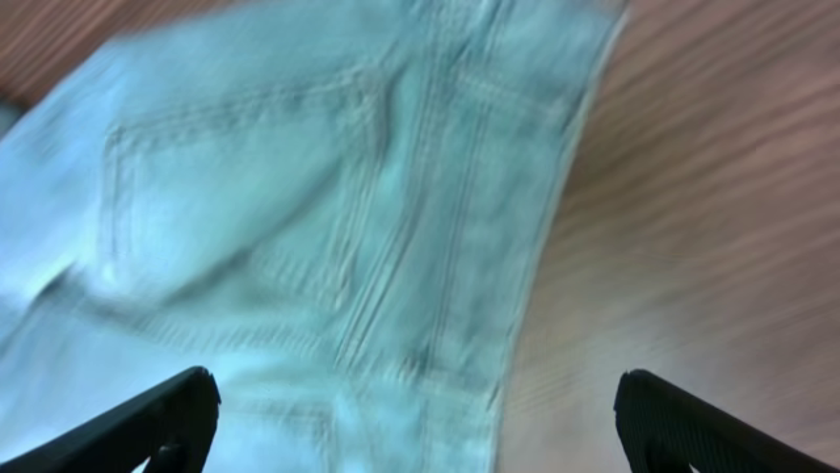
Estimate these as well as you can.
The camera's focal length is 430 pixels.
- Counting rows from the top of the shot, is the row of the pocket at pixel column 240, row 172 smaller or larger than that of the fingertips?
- The row number is smaller for the pocket at pixel column 240, row 172.
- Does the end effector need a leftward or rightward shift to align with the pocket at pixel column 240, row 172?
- The pocket at pixel column 240, row 172? left.
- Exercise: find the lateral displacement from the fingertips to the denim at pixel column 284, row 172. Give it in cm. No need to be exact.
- 7 centimetres left to line up with the denim at pixel column 284, row 172.
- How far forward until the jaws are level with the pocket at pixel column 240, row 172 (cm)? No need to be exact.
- Still 16 centimetres.
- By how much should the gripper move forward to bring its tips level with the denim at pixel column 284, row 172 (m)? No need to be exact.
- 0.16 metres from the fingertips.
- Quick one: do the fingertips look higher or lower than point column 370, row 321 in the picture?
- The fingertips are lower in the picture.
